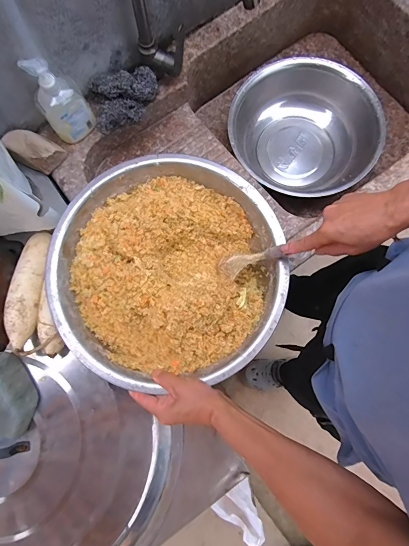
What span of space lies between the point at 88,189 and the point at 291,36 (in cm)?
68.8

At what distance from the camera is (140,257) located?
0.57 metres

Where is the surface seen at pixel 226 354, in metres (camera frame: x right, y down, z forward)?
(0.035, 0.132, 0.551)

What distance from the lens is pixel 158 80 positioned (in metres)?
0.70

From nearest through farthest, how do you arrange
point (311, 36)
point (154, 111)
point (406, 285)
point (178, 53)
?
1. point (406, 285)
2. point (178, 53)
3. point (154, 111)
4. point (311, 36)

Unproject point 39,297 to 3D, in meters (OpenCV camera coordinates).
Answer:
(-0.285, 0.042, 0.587)

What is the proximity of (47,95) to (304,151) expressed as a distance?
60.3 cm

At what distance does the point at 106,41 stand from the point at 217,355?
0.60 meters

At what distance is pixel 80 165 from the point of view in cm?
68.9

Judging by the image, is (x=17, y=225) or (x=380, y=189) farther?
(x=380, y=189)

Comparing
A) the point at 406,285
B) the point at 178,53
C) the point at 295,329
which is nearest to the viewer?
the point at 406,285

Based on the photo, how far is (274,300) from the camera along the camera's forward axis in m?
0.54

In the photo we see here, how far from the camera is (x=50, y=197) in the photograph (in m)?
0.70

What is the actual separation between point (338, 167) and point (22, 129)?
2.298 feet

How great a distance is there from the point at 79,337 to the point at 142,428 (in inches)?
8.25

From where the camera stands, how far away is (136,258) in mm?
569

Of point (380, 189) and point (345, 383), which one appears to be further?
point (380, 189)

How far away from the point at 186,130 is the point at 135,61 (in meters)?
0.17

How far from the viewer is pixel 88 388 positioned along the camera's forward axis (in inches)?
23.17

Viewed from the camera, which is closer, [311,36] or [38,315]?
[38,315]

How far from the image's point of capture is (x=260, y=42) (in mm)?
821

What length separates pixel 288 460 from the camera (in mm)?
409

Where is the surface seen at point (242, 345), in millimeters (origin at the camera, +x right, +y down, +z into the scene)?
(60, 115, 539)
